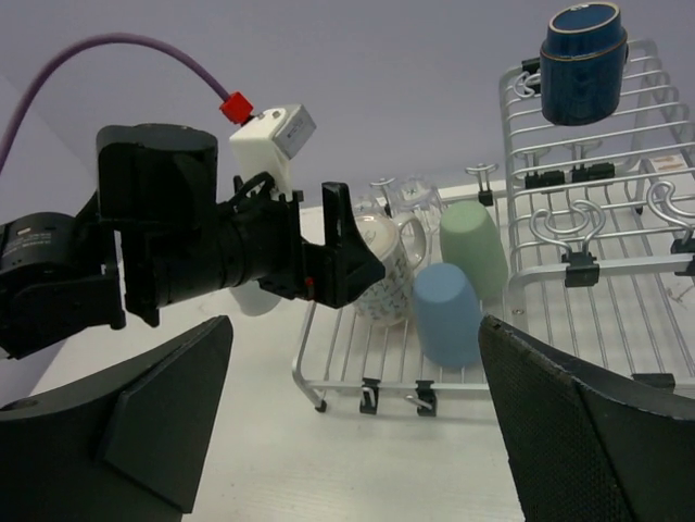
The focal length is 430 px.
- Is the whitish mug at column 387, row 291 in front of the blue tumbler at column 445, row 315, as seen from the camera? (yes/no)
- No.
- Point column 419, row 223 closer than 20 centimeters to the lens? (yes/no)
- No.
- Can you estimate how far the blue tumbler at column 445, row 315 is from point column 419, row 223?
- approx 14.7 centimeters
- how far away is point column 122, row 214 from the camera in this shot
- About 25.6 centimeters.
